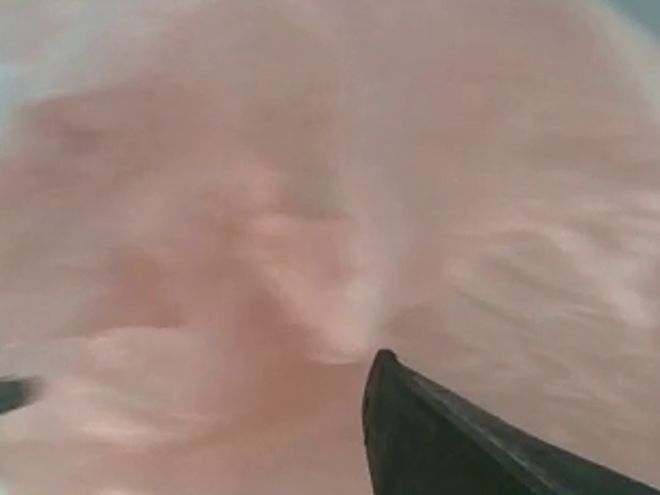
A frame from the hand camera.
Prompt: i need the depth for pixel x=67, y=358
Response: 0.238 m

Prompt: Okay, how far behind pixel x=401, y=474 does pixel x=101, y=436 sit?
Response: 0.112 m

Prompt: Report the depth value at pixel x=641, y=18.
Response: 0.531 m

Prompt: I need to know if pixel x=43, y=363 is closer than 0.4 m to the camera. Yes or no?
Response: yes

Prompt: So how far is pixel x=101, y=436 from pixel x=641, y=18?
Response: 0.397 m

